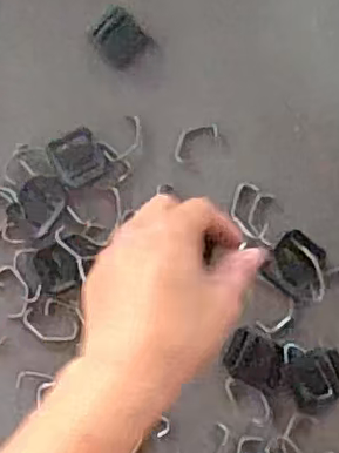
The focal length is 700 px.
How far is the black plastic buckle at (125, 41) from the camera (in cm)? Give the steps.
Edge pixels: (101, 17), (138, 58)
Physical span ≈ 3.5 cm
Span in the image = sqrt((138 - 101)^2 + (58 - 17)^2) = 55 px
Distance from the camera = focal length * physical span / span in the image = 700 * 3.5 / 55 = 44.5 cm
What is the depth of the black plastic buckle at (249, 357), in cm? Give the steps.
Edge pixels: (224, 351), (282, 378)
Physical span ≈ 3.7 cm
Span in the image = sqrt((282 - 224)^2 + (378 - 351)^2) = 64 px
Distance from the camera = focal length * physical span / span in the image = 700 * 3.7 / 64 = 40.5 cm
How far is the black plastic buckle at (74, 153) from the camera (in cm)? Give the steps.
Edge pixels: (66, 133), (91, 183)
Physical span ≈ 3.5 cm
Span in the image = sqrt((91 - 66)^2 + (183 - 133)^2) = 56 px
Distance from the camera = focal length * physical span / span in the image = 700 * 3.5 / 56 = 43.8 cm
